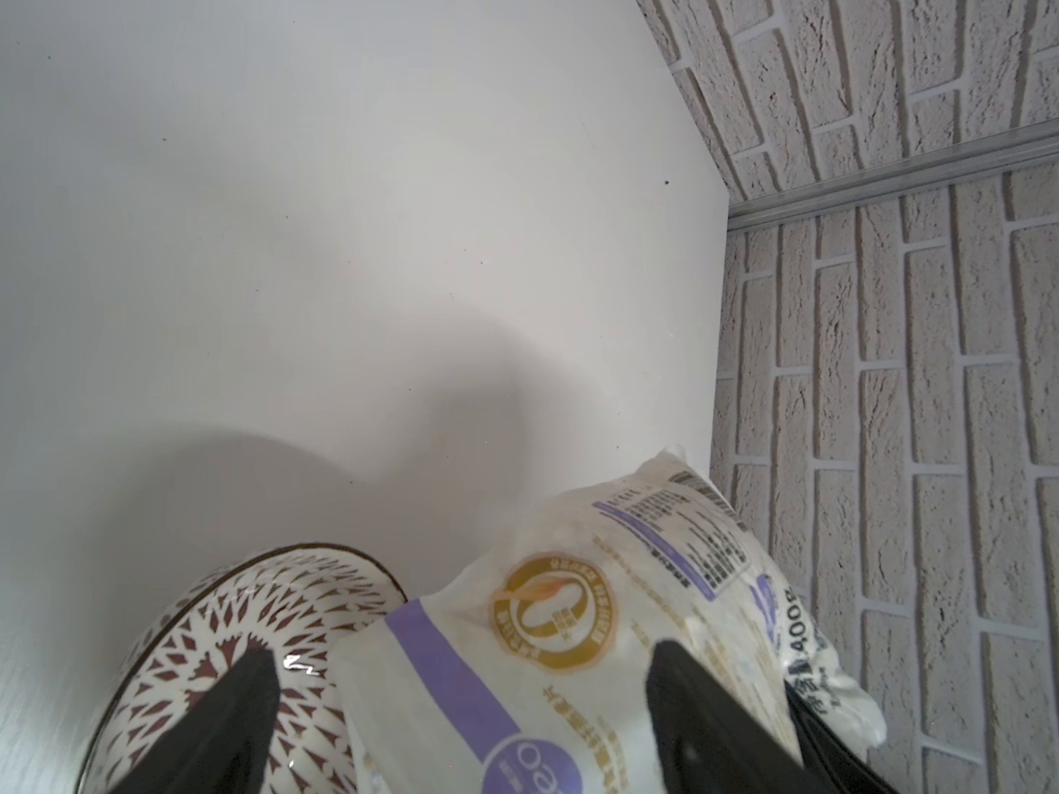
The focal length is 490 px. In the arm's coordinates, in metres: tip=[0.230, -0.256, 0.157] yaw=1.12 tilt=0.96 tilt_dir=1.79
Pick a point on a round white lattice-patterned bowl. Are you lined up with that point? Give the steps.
Round white lattice-patterned bowl: pixel (305, 594)
Spot straight below the gripper: (258, 564)
Error right in the picture ≈ 0.027 m
Error up in the picture ≈ -0.019 m
Picture right, in the arm's axes = (cos(yaw), sin(yaw)) = (cos(1.12), sin(1.12)) = (0.436, 0.900)
Picture up, in the arm's axes = (-sin(yaw), cos(yaw)) = (-0.900, 0.436)
Move = error right × picture right + error up × picture up = 0.027 × (0.436, 0.900) + (-0.019) × (-0.900, 0.436) = (0.029, 0.016) m
Goal = tip + move = (0.230, -0.256) + (0.029, 0.016) = (0.259, -0.240) m
Length of the move = √(0.029² + 0.016²) = 0.033 m
Lined up (within 0.02 m)? 0.033 ≥ 0.02, so no
